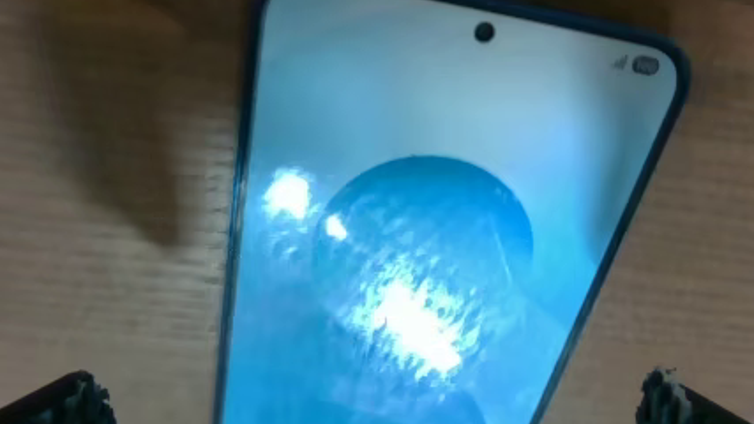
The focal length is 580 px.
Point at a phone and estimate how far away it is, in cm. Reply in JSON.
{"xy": [458, 121], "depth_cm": 10.3}
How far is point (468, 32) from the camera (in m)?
0.098
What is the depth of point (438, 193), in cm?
10.8
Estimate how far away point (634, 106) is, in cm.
10.6
